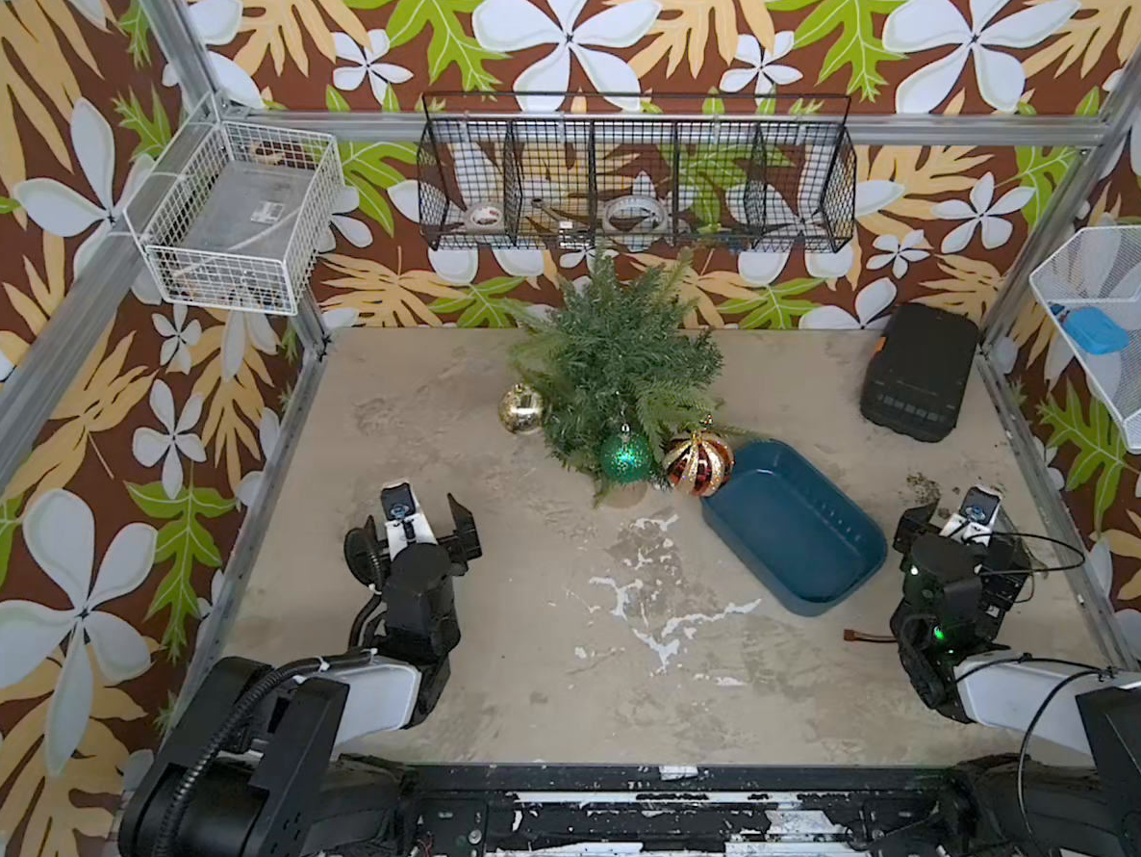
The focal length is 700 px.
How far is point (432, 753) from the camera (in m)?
0.816
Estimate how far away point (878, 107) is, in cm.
94.8
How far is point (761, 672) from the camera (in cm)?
87.5
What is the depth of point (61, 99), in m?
0.696
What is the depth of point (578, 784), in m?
0.810
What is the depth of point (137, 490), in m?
0.807
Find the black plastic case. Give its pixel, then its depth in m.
(919, 365), 1.150 m
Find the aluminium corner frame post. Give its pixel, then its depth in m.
(89, 287), 0.707 m
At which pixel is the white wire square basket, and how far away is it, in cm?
(240, 215), 87.5 cm
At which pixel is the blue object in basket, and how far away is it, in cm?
(1094, 329), 87.7 cm
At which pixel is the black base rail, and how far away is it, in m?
(465, 820), 0.763 m
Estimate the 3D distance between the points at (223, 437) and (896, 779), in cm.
97.8
